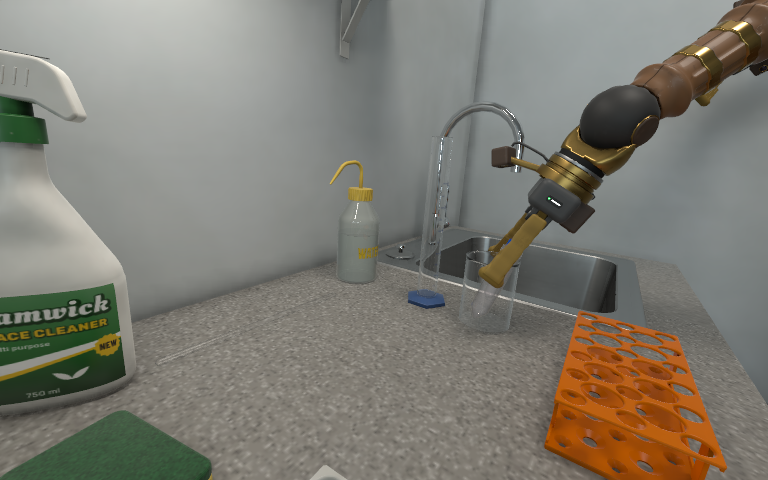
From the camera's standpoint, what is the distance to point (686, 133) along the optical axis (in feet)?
2.81

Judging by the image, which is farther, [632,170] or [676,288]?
[632,170]

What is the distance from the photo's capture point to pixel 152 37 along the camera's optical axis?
1.222 ft

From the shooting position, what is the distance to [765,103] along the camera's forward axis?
772mm

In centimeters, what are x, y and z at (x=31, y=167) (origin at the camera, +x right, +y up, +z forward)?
(-25.6, 5.3, 24.3)

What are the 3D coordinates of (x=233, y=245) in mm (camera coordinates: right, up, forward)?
(-226, -8, 502)

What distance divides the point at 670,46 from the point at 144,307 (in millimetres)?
1253

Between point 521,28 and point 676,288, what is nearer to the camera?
point 676,288

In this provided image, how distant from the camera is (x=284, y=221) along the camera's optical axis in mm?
572

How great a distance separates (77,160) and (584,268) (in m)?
1.03

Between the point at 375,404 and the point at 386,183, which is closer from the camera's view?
the point at 375,404

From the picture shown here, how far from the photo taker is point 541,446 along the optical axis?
266 mm

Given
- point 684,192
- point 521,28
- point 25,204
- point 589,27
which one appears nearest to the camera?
point 25,204

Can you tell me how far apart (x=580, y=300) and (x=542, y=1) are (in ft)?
2.88

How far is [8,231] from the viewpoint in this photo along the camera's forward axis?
0.24 meters

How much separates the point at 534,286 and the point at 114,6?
1026 millimetres

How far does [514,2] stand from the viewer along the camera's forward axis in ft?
3.38

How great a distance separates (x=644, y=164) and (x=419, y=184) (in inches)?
24.20

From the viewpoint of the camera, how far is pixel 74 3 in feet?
1.04

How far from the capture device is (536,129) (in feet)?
3.44

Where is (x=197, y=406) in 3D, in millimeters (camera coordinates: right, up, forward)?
(-158, -141, 283)

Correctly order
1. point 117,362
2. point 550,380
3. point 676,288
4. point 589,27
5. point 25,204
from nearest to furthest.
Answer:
point 25,204 → point 117,362 → point 550,380 → point 676,288 → point 589,27

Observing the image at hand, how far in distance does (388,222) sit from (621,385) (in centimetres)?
62.0
